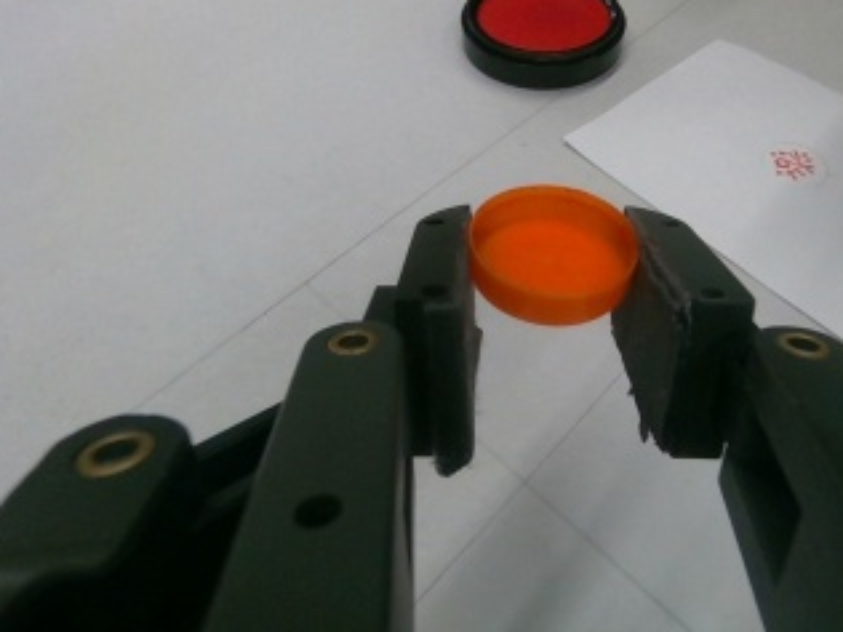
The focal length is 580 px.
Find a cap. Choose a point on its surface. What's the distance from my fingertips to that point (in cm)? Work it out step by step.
Where the fingertips would meet: at (532, 287), depth ~ 10.8 cm
Cap: at (553, 254), depth ~ 8.6 cm
Ahead = object depth - fingertip depth = 8.6 - 10.8 = -2.2 cm
Right of the fingertips ~ 0.2 cm
Down from the fingertips ~ -0.4 cm
Straight-line distance = sqrt(ahead**2 + right**2 + down**2) = sqrt((-2.2)**2 + 0.2**2 + (-0.4)**2) = 2.2 cm
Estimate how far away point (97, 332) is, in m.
0.171
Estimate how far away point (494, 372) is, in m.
0.166
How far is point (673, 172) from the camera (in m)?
0.210
